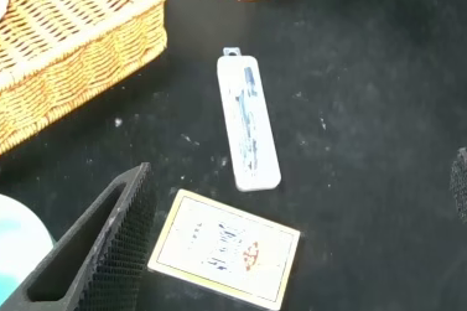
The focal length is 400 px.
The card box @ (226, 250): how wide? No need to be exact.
60 mm
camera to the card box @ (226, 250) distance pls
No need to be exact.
288 mm
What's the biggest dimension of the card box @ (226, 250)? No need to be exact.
97 mm
